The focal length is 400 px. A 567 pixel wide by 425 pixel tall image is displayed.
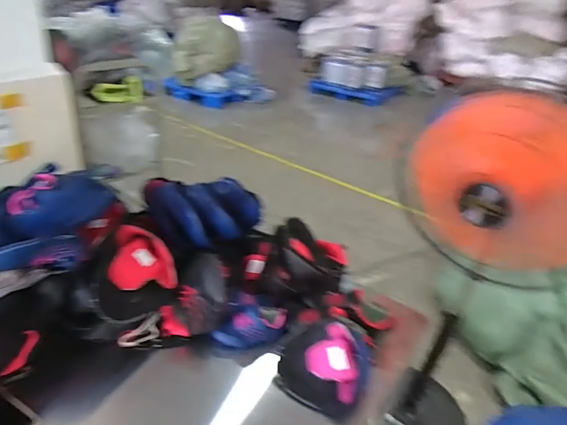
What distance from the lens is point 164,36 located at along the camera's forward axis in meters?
1.246

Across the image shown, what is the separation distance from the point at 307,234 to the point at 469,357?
1.292 meters

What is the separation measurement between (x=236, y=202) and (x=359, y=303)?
0.351 m

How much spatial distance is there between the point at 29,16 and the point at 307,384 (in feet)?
3.077

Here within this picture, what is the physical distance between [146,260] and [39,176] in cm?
27.2

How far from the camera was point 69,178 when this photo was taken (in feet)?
2.211

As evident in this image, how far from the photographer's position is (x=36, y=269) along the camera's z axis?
0.710m

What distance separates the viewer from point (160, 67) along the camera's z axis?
129.3cm

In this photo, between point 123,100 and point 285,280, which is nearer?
point 285,280

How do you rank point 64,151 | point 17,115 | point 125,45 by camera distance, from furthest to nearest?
point 125,45 → point 64,151 → point 17,115

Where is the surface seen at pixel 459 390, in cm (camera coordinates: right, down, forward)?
(77.0, 80.0, 189.2)

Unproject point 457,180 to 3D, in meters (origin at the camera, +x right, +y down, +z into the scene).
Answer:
(0.417, -0.076, 1.054)

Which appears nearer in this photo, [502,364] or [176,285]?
[176,285]

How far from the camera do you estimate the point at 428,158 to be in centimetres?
107.6

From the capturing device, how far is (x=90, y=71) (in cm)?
108.5

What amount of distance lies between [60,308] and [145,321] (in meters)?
0.174

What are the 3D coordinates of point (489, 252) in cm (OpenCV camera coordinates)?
(54.7, 11.1, 117.2)

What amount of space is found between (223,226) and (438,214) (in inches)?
23.64

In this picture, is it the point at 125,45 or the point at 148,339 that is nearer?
the point at 148,339

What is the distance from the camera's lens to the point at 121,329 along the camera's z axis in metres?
0.792

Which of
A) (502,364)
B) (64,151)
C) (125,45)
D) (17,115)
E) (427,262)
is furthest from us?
(427,262)

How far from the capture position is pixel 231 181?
37.09 inches

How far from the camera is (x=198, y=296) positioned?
803 mm
